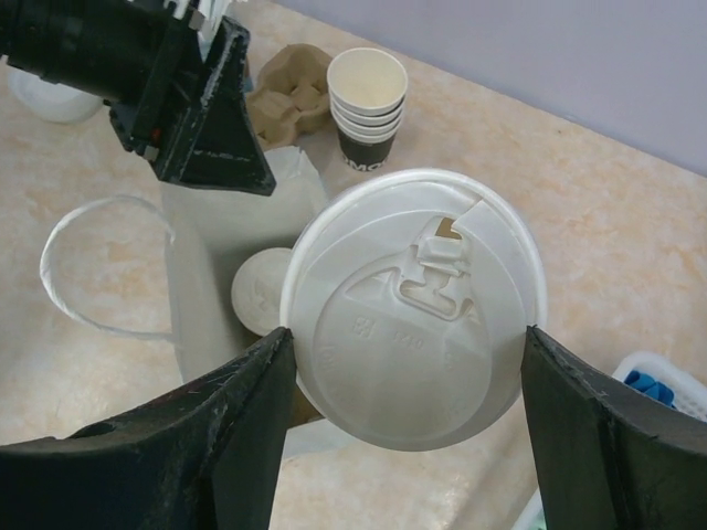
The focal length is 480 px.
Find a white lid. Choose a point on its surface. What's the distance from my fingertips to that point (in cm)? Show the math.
Where the fingertips would meet: pixel (410, 334), depth ≈ 14.9 cm
White lid: pixel (414, 298), depth ≈ 14.7 cm
Forward = object depth - fingertip depth = 14.7 - 14.9 = -0.2 cm
Right of the fingertips ≈ 0.1 cm
Down from the fingertips ≈ -1.1 cm
Total distance = √(forward² + right² + down²) = √((-0.2)² + 0.1² + (-1.1)²) = 1.1 cm
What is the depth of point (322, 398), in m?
0.148
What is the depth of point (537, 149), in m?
0.737
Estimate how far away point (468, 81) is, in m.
0.761
